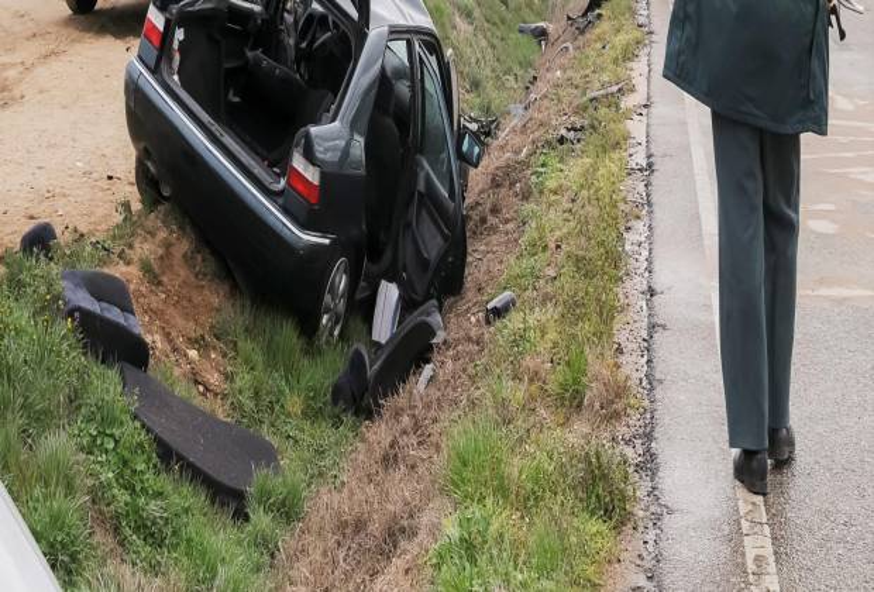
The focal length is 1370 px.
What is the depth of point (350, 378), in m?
6.840
